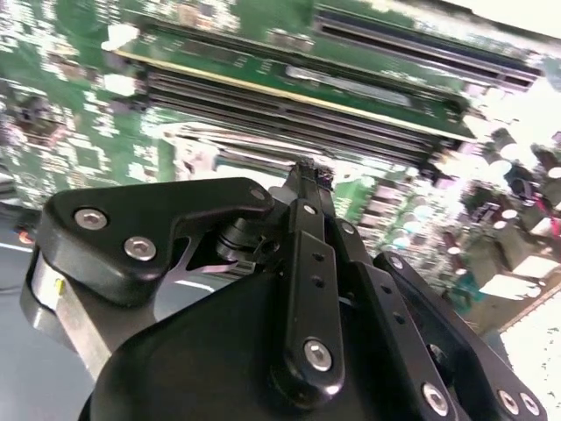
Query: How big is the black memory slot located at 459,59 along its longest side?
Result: roughly 0.087 meters
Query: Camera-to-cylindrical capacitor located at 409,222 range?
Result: roughly 0.191 meters
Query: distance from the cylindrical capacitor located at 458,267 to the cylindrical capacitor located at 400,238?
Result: roughly 0.044 meters
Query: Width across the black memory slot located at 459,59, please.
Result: roughly 0.011 meters
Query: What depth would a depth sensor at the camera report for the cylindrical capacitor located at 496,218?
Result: roughly 0.179 meters
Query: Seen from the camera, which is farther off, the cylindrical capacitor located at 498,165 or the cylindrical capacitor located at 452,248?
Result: the cylindrical capacitor located at 452,248
